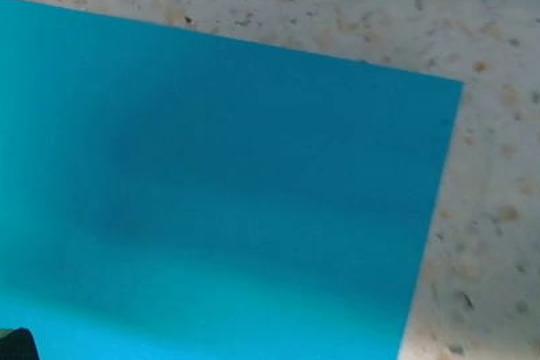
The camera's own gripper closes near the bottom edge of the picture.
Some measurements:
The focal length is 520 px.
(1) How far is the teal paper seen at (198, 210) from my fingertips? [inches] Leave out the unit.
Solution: 1.4
